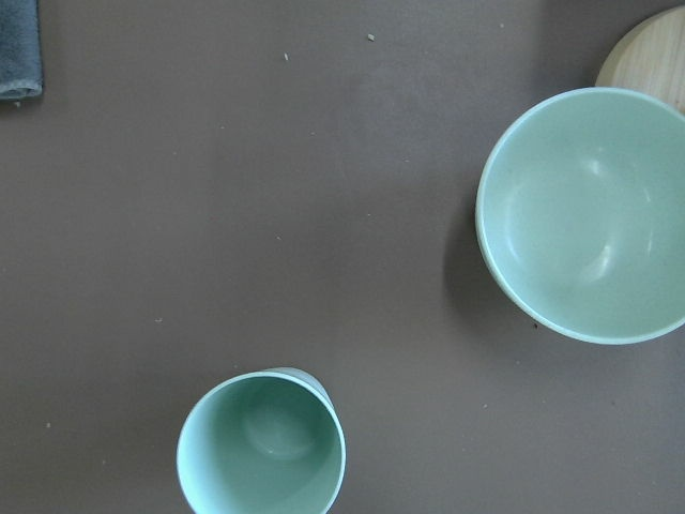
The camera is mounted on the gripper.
Where along the depth axis is the point at [57, 42], counting from the camera? Answer in a sentence. Answer: It's 12.9 inches away.
Where along the depth axis is the point at [596, 74], counting from the camera? Answer in a sentence. Answer: It's 12.6 inches away.
Where along the depth axis is the point at [487, 418], counting from the camera? Answer in a sentence. Answer: It's 12.0 inches away.
